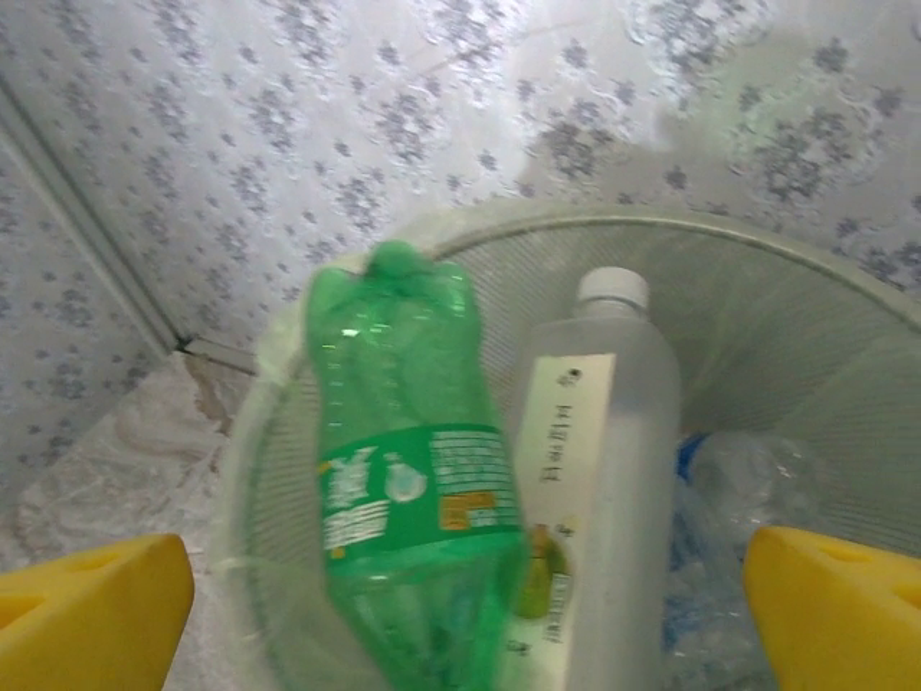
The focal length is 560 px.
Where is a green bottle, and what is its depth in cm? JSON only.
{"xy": [423, 539], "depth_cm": 14.4}
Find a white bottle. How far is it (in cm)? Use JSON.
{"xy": [593, 425], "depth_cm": 19.6}
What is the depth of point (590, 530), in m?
0.179
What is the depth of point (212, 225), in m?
0.547
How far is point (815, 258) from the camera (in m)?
0.240
